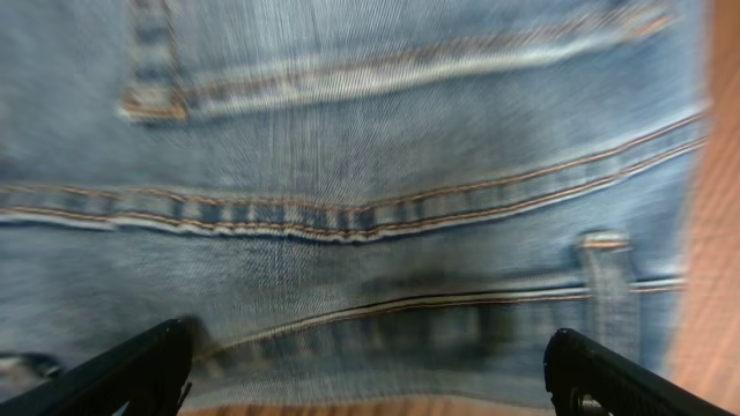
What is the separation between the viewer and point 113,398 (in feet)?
0.224

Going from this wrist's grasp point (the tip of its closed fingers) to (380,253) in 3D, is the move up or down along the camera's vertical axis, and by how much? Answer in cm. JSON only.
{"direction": "up", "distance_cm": 2.0}

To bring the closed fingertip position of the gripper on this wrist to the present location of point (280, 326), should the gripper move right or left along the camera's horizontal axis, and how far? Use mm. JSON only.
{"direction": "left", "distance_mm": 27}

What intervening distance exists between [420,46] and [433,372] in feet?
0.328

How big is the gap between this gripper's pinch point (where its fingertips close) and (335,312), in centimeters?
2.3

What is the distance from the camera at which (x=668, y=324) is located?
117 millimetres

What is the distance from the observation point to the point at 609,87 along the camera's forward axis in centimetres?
11.0

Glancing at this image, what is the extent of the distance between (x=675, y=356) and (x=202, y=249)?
152mm

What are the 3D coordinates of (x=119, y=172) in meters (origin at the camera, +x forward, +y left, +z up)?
(0.112, 0.076, 0.011)

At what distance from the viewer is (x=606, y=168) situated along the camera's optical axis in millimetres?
112

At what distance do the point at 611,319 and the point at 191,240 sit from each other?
132 millimetres

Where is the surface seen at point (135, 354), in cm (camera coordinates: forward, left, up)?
(7.4, 4.7, -2.9)

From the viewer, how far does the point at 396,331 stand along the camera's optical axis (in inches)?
4.61

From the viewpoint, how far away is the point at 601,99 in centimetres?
11.0

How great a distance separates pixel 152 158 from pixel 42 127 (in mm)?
34

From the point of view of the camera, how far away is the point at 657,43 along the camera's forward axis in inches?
4.29

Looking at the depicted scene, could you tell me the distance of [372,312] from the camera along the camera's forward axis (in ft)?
0.381

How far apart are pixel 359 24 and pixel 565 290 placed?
3.99 inches

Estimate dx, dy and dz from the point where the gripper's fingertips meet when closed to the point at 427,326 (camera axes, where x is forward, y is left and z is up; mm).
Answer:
(22, -18, -3)

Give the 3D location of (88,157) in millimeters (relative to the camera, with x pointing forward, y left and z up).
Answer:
(112, 85, 15)

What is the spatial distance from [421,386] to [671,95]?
0.385 ft

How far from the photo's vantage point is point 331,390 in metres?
0.120
